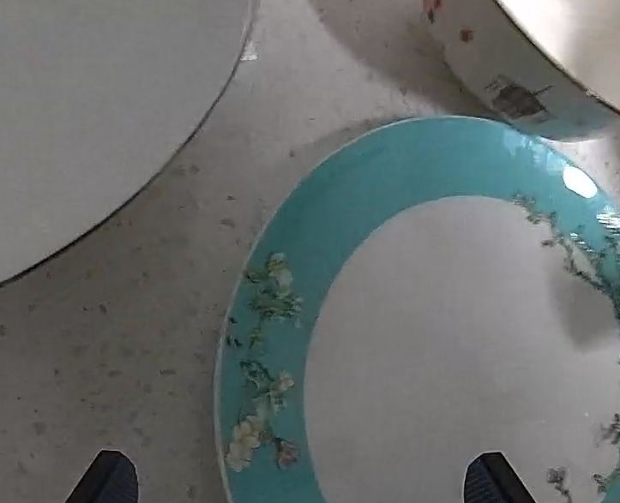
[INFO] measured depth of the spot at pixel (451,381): 17cm
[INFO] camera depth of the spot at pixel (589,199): 21cm
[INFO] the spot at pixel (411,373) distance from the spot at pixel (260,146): 9cm
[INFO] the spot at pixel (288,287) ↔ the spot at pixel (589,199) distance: 15cm
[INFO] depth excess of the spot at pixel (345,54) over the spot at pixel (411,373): 3cm
